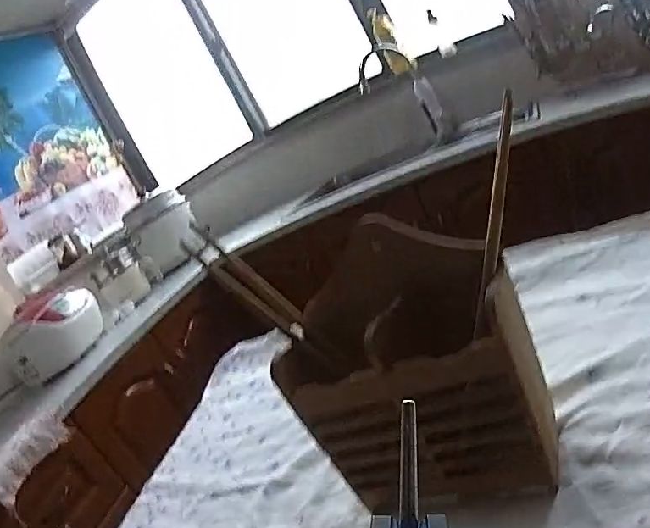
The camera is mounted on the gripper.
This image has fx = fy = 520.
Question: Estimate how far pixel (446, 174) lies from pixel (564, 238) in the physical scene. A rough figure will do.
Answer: Best guess: 0.81 metres.

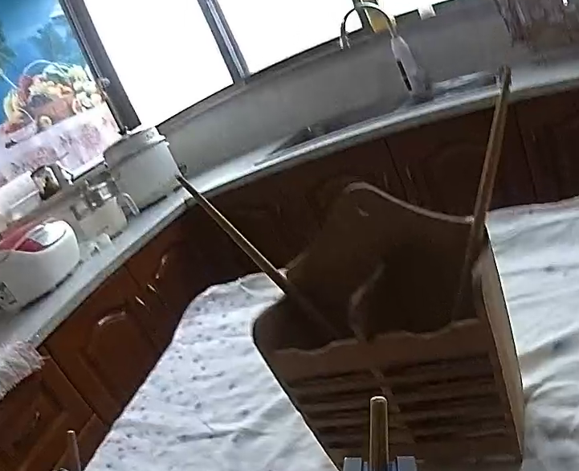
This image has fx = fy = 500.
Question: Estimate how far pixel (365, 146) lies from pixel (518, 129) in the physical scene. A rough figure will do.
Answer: Best guess: 0.42 metres.

